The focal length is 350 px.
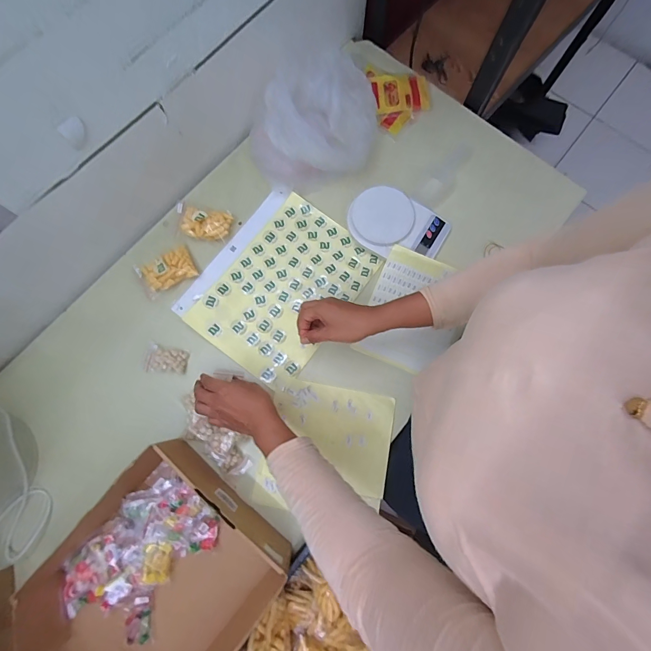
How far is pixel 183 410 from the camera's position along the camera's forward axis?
59.0 cm

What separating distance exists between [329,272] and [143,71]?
0.401 metres

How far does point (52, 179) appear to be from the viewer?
46.9 cm

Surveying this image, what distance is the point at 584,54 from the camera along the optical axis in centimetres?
149.3

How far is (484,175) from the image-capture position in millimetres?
723

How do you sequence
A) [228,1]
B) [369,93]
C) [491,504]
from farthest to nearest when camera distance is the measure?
[369,93] > [228,1] > [491,504]

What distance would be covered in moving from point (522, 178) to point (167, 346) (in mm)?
773

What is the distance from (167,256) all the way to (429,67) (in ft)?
2.573

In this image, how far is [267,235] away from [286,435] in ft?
1.268

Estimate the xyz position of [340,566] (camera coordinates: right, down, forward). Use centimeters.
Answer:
(1.4, 23.8, 34.3)

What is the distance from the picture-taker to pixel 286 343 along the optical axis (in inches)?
24.77

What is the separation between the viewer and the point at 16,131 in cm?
40.8

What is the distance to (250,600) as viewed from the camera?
52.6cm

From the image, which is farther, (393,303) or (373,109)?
(373,109)

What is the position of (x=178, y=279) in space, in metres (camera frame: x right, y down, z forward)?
(-0.268, -0.083, 0.633)

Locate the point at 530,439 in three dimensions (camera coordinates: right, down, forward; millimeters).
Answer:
(126, 70, 214)

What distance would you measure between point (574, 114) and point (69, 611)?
237.3cm

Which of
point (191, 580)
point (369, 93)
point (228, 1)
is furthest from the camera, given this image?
point (369, 93)

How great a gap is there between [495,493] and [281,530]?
45.3cm

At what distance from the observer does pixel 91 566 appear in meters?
0.527

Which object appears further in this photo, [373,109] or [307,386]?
[373,109]

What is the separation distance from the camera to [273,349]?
0.628 metres

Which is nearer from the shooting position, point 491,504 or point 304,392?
point 491,504
